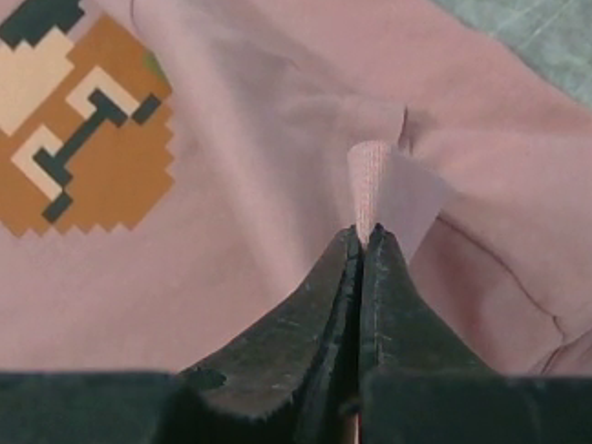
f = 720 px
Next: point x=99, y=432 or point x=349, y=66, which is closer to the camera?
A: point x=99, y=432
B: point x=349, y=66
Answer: A
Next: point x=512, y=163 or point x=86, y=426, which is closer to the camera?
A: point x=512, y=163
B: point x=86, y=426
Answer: B
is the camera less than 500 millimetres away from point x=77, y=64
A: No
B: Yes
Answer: B
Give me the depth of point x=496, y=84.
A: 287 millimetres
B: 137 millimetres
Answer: A
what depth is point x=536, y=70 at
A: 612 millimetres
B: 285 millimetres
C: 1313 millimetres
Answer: B
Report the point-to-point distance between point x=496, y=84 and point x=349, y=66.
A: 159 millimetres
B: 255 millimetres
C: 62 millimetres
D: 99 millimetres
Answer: C
